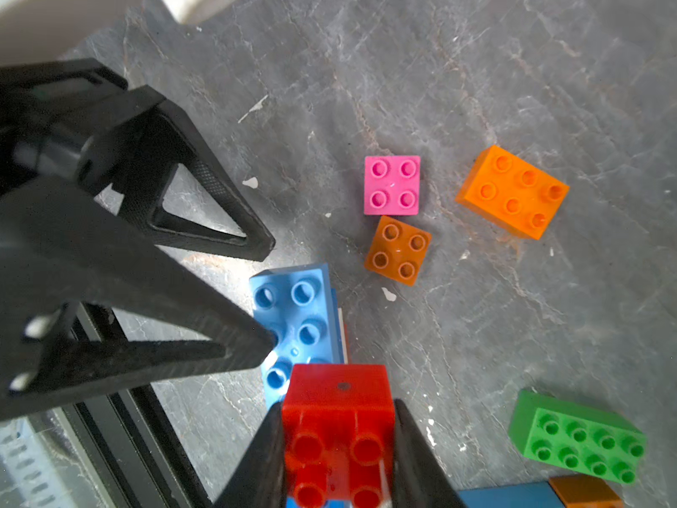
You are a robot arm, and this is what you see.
* **the light-blue brick near (294,308) or pixel (646,247) farther away:** Pixel (646,247)
* **the red brick near (338,439) depth from viewpoint:** 0.080 m
* **camera range to pixel (520,25):** 0.169 m
